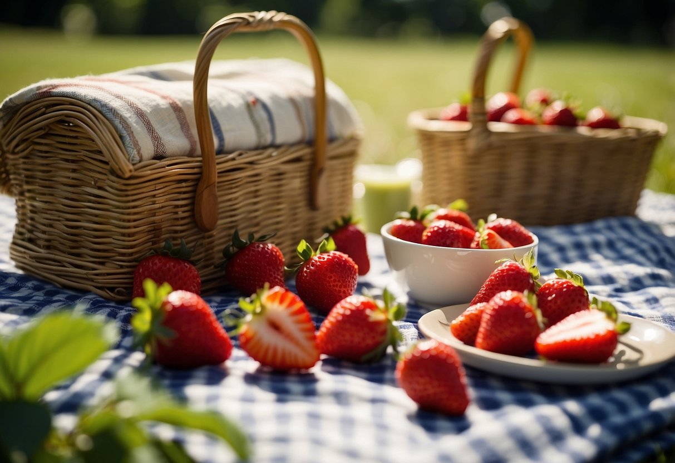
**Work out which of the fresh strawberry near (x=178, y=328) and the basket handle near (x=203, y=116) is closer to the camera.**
the fresh strawberry

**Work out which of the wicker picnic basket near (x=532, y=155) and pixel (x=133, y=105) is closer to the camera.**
pixel (x=133, y=105)

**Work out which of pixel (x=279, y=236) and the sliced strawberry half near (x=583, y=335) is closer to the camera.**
the sliced strawberry half near (x=583, y=335)

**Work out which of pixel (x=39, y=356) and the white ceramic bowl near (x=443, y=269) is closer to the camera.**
pixel (x=39, y=356)

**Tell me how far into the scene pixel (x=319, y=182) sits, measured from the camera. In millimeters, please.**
about 804 millimeters

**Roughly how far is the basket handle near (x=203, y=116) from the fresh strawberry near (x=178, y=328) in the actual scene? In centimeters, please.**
about 17.2 centimeters

